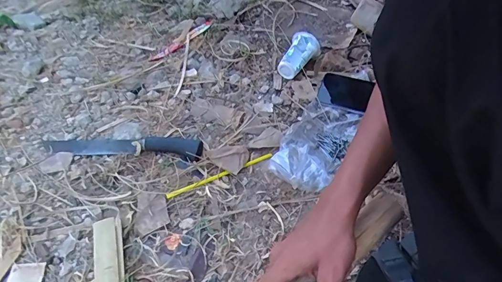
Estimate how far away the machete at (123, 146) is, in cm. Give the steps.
Edges: (44, 141), (203, 150)
True size ≈ 28.4 cm
Apparent size = sqrt((203 - 44)^2 + (150 - 141)^2) = 159 px
Focal length ≈ 350 px
Distance = focal length * true size / apparent size = 350 * 28.4 / 159 = 62.5 cm
